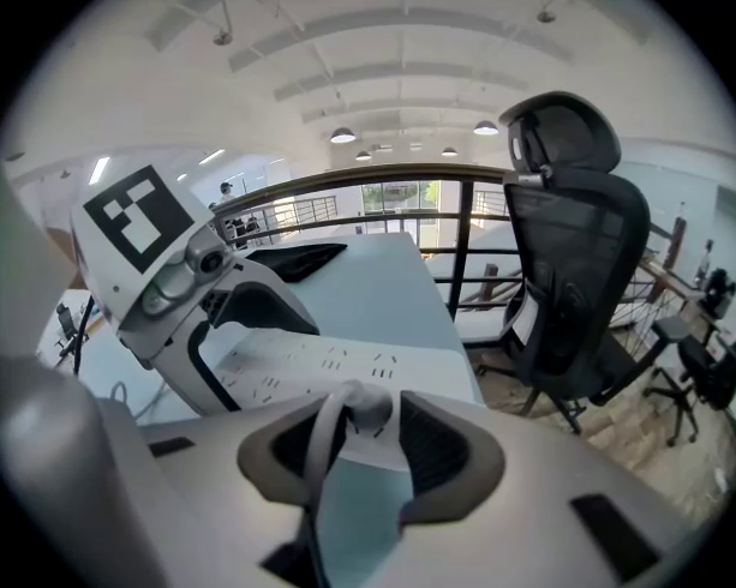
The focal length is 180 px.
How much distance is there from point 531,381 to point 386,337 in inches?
25.65

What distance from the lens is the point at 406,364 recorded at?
13.6cm

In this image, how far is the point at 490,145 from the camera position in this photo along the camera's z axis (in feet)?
11.858

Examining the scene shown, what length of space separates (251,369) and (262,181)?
5837 mm

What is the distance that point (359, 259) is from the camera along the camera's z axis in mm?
431

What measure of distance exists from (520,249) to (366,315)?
2.175ft

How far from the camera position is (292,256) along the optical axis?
47.0cm

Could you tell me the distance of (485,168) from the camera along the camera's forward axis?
637 mm

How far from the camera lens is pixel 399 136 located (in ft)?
13.876

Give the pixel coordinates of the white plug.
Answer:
[368, 408]

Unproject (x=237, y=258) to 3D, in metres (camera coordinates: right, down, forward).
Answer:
(-0.115, -0.031, 0.139)

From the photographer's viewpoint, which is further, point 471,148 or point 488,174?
point 471,148

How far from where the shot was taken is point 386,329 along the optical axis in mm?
213

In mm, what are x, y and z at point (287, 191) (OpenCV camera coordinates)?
(-399, -506, 791)

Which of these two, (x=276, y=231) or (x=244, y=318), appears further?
(x=276, y=231)

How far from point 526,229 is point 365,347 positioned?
651 millimetres

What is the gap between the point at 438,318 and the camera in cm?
22.0

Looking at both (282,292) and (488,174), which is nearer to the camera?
(282,292)
